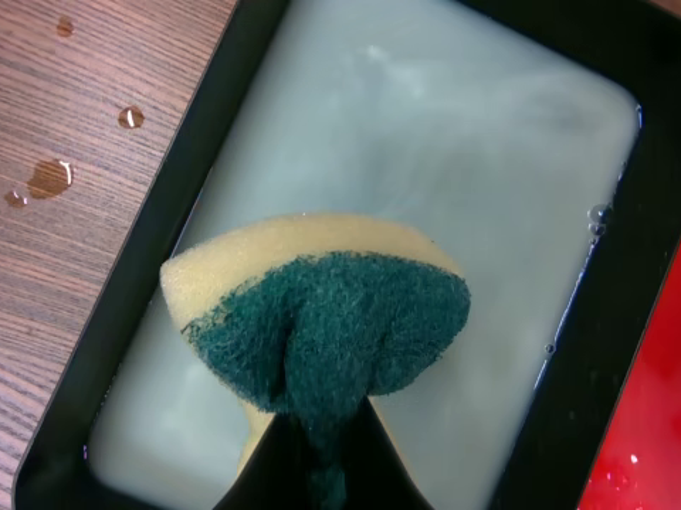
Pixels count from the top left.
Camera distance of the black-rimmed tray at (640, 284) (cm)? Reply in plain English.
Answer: The estimated depth of the black-rimmed tray at (640, 284) from the camera is 18.3 cm.
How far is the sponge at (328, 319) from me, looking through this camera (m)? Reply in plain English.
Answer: Relative to the camera, the sponge at (328, 319) sits at a depth of 0.075 m.
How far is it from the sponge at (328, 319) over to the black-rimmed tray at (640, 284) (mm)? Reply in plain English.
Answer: The vector from the sponge at (328, 319) to the black-rimmed tray at (640, 284) has a length of 162 mm.
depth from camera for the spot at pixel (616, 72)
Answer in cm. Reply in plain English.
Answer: Along the camera's viewing axis, the spot at pixel (616, 72) is 21.2 cm out.
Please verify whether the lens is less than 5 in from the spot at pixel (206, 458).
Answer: no
